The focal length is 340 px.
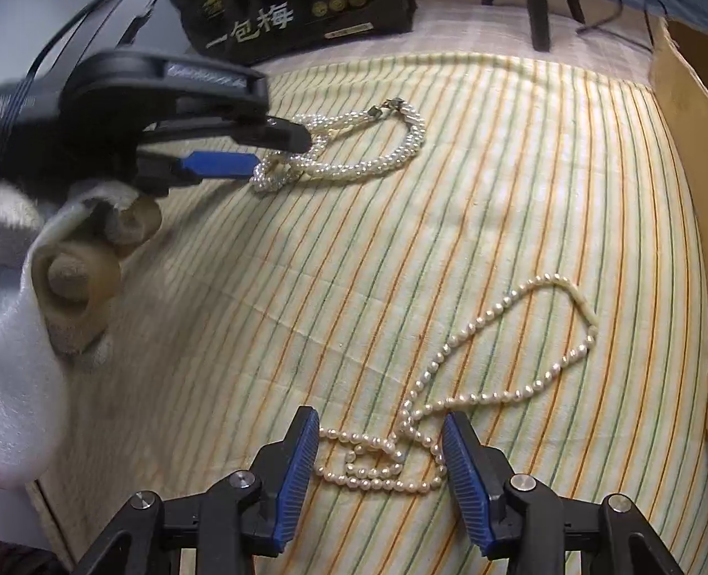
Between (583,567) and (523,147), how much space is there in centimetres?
18.2

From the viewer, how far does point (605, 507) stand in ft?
0.177

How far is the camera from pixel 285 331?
0.154 metres

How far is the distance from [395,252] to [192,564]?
0.190 metres

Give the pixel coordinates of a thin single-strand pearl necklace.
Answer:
(489, 396)

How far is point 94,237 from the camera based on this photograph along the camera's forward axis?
0.344ft

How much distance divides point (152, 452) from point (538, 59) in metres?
0.370

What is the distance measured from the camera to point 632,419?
0.291 feet

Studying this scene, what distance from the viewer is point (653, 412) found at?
8.6cm

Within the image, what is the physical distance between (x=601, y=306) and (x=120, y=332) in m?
0.282

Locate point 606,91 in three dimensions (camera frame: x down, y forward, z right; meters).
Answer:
(-0.140, 0.156, 0.165)

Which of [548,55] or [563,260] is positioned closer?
[563,260]

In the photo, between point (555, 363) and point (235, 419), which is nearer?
point (555, 363)

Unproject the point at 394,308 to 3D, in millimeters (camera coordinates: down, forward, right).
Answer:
(8, 140, 17)

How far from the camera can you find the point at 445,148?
0.169 m

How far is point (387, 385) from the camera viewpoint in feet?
0.419

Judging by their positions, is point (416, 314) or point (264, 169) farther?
point (264, 169)

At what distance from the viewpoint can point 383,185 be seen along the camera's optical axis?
0.171 m
